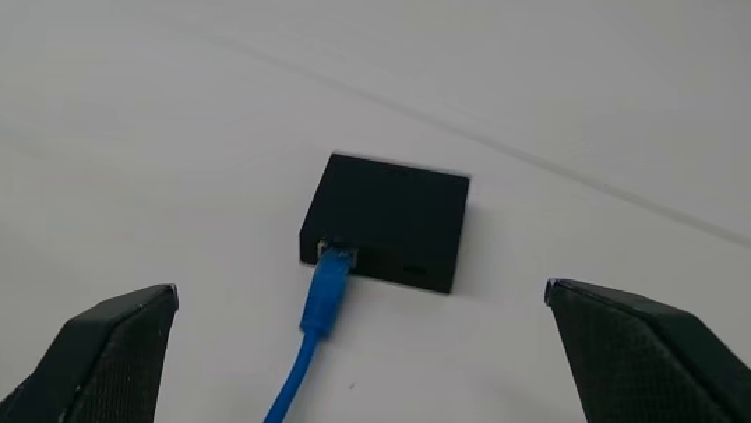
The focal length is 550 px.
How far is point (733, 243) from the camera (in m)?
0.200
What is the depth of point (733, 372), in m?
0.065
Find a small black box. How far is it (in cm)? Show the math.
Pixel: (392, 212)
Edge pixels: (310, 209), (460, 235)
Size in the image = sqrt((460 - 310)**2 + (235 - 209)**2) = 152 px
True size ~ 5.1 cm
Distance = focal length * true size / size in the image = 550 * 5.1 / 152 = 18.5 cm
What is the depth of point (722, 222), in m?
0.207
